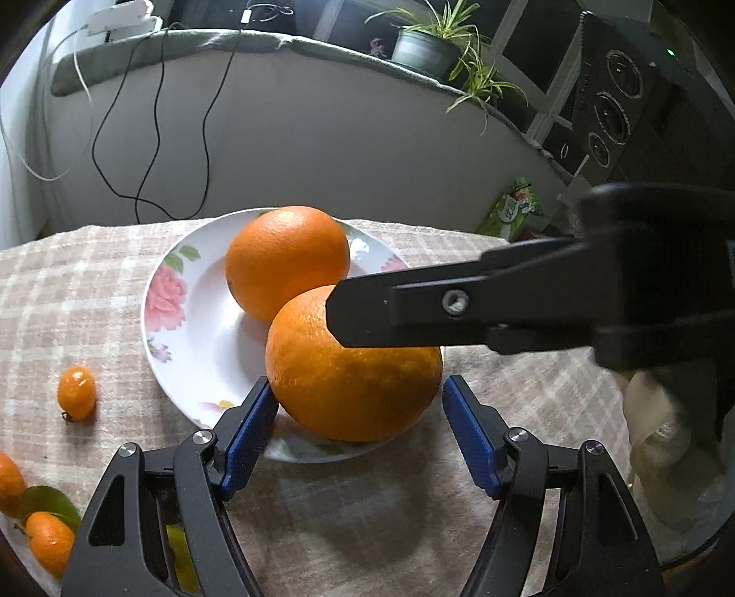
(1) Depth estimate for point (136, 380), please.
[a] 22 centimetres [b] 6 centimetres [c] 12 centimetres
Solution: c
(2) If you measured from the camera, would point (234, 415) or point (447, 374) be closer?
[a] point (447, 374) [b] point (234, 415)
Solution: b
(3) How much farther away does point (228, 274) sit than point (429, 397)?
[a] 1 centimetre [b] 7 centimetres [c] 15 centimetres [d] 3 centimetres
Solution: d
